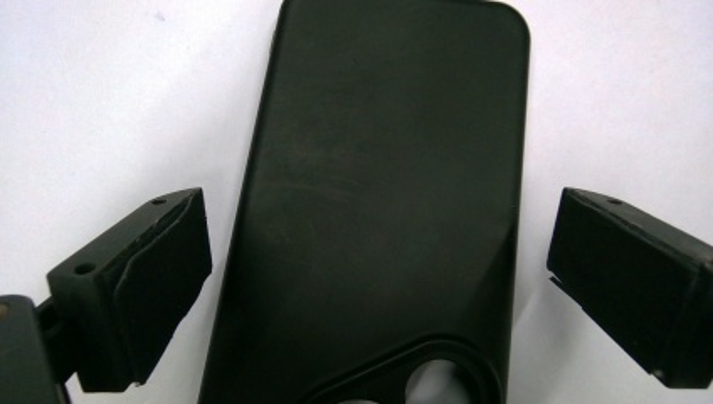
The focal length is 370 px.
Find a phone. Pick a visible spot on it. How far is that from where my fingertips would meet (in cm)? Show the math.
Where the fingertips would meet: at (389, 208), depth ≈ 11.2 cm
Phone: at (367, 292), depth ≈ 9.7 cm
Ahead = object depth - fingertip depth = 9.7 - 11.2 = -1.5 cm
Right of the fingertips ≈ -0.7 cm
Down from the fingertips ≈ 2.2 cm
Straight-line distance = √(ahead² + right² + down²) = √((-1.5)² + (-0.7)² + 2.2²) = 2.8 cm
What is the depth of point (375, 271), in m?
0.10
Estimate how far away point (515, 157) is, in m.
0.11
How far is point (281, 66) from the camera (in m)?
0.11
